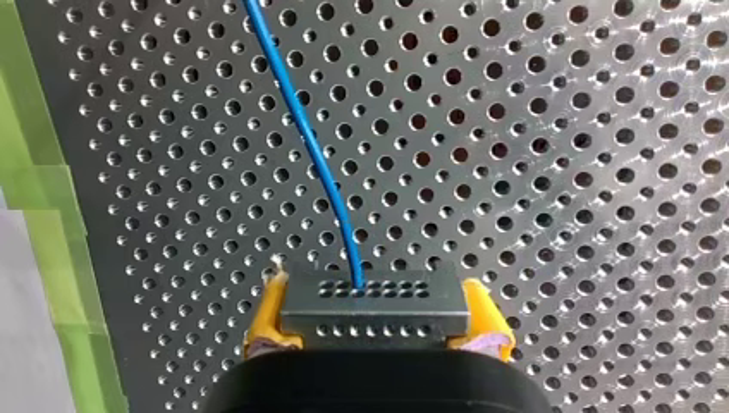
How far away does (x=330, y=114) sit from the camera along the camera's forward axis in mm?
279

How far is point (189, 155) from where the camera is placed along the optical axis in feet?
0.983

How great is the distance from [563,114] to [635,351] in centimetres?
14.1

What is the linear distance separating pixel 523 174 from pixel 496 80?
51 millimetres

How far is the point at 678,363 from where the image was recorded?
0.958 ft

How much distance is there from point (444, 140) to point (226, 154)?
123 millimetres

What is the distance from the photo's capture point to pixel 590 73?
0.830 feet

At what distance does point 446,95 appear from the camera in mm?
267

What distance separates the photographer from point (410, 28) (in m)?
0.260

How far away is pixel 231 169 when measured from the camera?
11.73 inches

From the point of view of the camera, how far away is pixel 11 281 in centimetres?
35.1

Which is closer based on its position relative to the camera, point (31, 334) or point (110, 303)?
point (110, 303)

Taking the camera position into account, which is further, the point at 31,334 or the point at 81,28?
the point at 31,334

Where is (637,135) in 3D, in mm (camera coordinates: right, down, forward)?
(134, -43, 258)

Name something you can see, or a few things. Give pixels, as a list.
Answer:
- blue cable (310, 147)
- dark multi-hole connector (373, 298)

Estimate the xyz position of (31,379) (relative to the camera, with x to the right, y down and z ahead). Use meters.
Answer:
(-0.244, 0.115, 0.377)

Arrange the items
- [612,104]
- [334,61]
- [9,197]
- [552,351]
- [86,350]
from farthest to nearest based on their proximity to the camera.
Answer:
[86,350]
[9,197]
[552,351]
[334,61]
[612,104]

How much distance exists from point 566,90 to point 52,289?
338 millimetres
